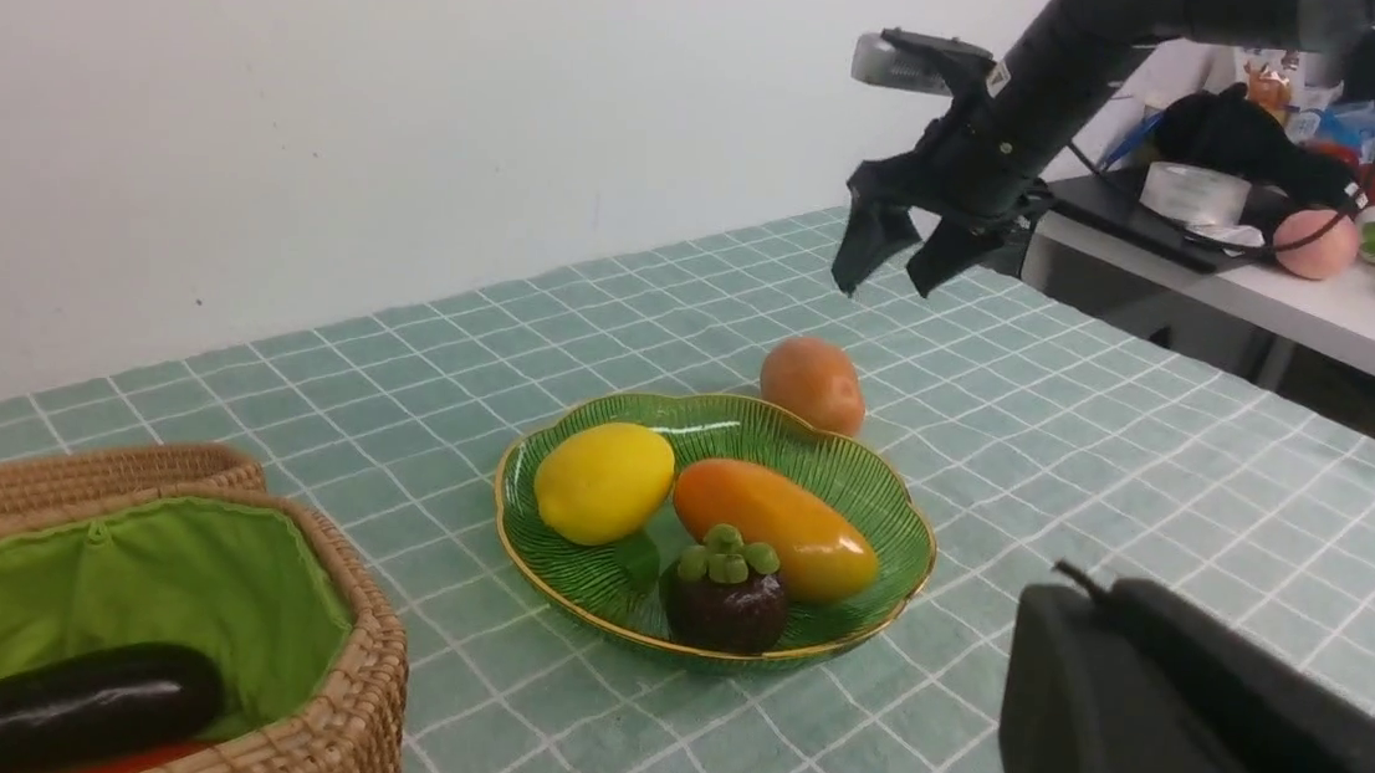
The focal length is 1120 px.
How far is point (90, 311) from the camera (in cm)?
68.6
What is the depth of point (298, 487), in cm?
62.7
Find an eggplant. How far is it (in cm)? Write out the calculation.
Position in the image: (118, 701)
Edge pixels: (20, 674), (43, 772)
Size in pixels = sqrt((43 - 20)^2 + (772 - 674)^2) = 101 px
Actual size: about 3.7 cm
Distance from the camera = focal length * actual size / size in pixels = 1120 * 3.7 / 101 = 41.0 cm
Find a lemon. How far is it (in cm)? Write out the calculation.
Position in the image: (604, 477)
Edge pixels: (555, 531), (653, 432)
Size in pixels = sqrt((653 - 555)^2 + (531 - 432)^2) = 139 px
Actual size: about 7.6 cm
Distance from the camera = focal length * actual size / size in pixels = 1120 * 7.6 / 139 = 61.2 cm
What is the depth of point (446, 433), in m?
0.690
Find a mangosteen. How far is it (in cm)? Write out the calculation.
Position in the image: (726, 608)
Edge pixels: (724, 525), (724, 651)
Size in pixels = 651 - 525 = 126 px
Actual size: about 6.0 cm
Distance from the camera = focal length * actual size / size in pixels = 1120 * 6.0 / 126 = 53.3 cm
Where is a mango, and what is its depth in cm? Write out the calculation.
Position in the image: (731, 493)
Edge pixels: (681, 471), (868, 587)
Size in pixels = sqrt((868 - 681)^2 + (587 - 471)^2) = 220 px
Actual size: about 11.5 cm
Distance from the camera = focal length * actual size / size in pixels = 1120 * 11.5 / 220 = 58.5 cm
